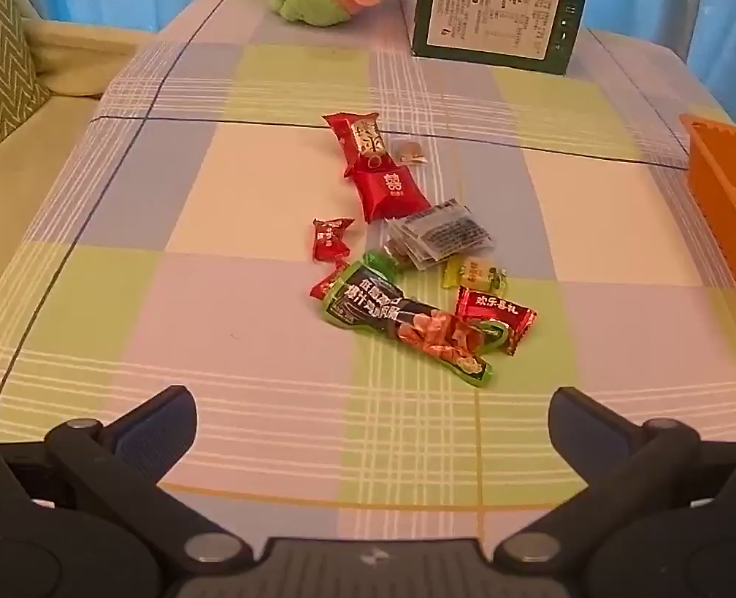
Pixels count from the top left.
Which is nearest the camera out of the surface at column 320, row 295 and the surface at column 682, row 63? Tell me briefly.
Answer:
That would be the surface at column 320, row 295.
What is the depth value of the surface at column 244, row 201? Give it in cm. Round it. Tell me briefly.
Answer:
The camera is 42 centimeters from the surface at column 244, row 201.
How far is the surface at column 284, row 339 from where the picture was taken? Give it in cm. Round it. Tell me briefly.
Answer:
Close to 34 centimeters.
